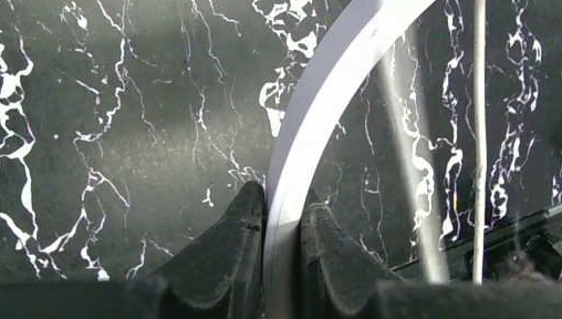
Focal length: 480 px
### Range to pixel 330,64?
10.0 centimeters

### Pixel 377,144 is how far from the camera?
45.3 centimeters

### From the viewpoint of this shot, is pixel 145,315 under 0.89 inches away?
No

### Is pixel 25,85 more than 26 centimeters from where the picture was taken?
Yes

